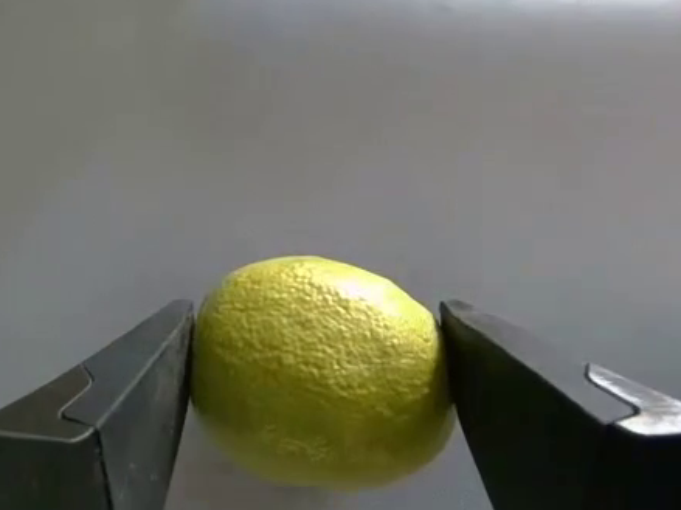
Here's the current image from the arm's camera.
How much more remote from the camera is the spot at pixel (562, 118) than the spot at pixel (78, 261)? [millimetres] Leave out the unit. 31
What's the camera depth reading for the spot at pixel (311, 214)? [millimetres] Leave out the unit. 148
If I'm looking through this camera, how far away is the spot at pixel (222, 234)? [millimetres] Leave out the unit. 143
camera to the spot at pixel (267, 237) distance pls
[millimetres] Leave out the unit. 144
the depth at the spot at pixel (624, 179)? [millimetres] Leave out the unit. 163
